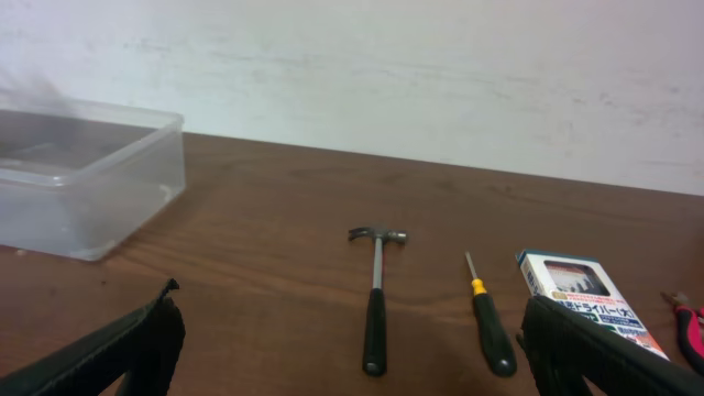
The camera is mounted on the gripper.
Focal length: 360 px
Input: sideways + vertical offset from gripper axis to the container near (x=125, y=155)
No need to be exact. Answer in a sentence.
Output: It's 22 cm left and 4 cm down in the gripper's frame.
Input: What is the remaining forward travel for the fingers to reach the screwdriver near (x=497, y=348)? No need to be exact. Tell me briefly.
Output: Looks like 14 cm.
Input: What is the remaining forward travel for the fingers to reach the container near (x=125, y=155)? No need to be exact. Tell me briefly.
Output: Looks like 26 cm.
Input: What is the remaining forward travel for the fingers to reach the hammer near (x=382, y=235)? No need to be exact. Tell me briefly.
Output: Looks like 28 cm.
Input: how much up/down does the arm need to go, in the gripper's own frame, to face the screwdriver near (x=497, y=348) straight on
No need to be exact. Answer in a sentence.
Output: It's 16 cm down.
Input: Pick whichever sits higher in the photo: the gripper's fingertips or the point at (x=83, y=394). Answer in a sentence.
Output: In the photo, the gripper's fingertips appear higher than the point at (x=83, y=394).
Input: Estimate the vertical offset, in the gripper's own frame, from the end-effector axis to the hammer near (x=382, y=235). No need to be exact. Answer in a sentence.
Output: For the arm to point straight at the hammer near (x=382, y=235), its up/down shift in the tool frame is 14 cm down.
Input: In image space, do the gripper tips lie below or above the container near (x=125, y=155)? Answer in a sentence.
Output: In the image, the gripper tips are below the container near (x=125, y=155).
